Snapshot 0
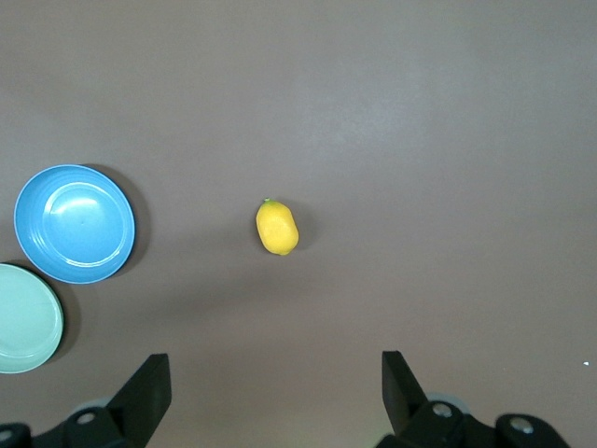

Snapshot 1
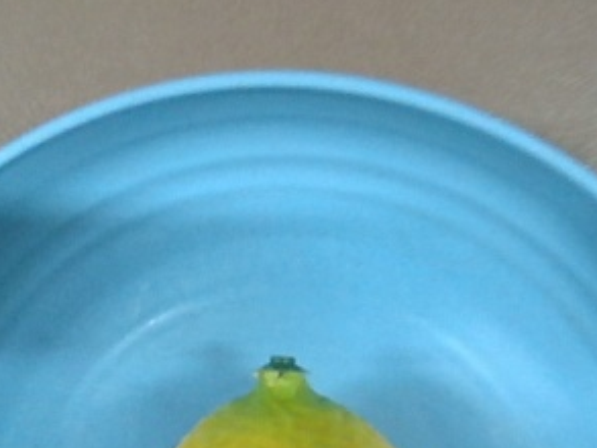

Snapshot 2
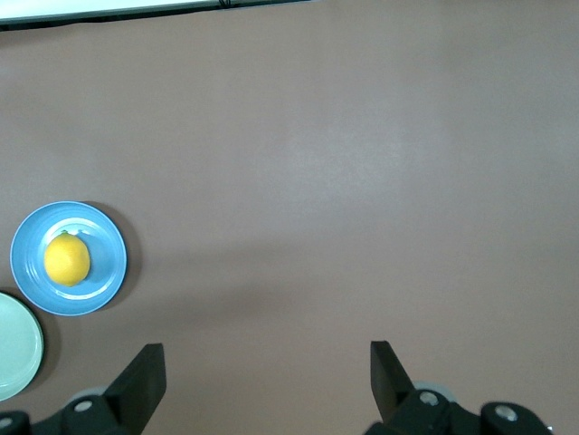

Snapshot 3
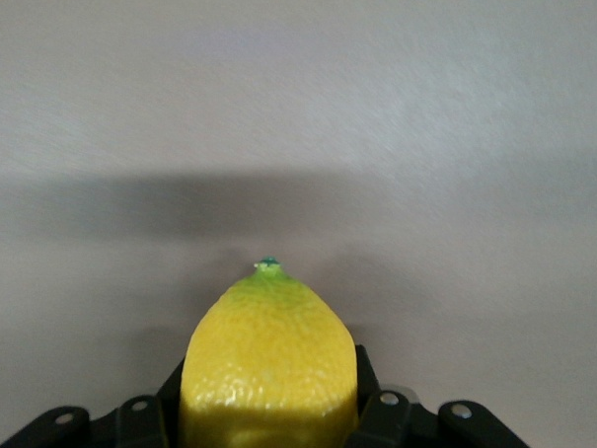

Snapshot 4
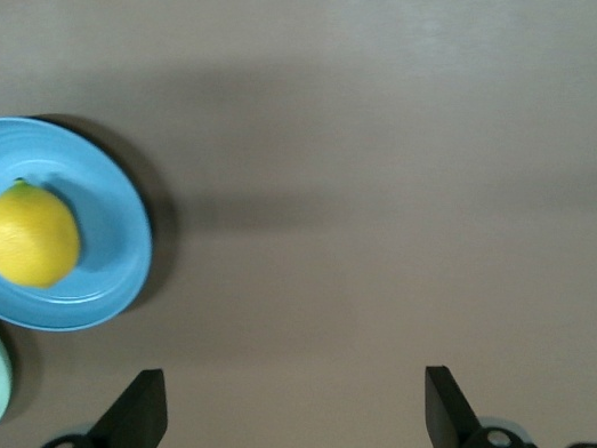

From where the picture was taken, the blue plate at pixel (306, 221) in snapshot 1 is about 6.0 inches away.
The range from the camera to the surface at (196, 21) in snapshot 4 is 13.6 inches.
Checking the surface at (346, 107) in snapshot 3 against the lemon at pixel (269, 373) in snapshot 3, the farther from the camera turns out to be the surface at (346, 107) in snapshot 3.
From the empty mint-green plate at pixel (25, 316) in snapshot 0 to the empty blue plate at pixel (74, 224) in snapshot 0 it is 7.4 inches.
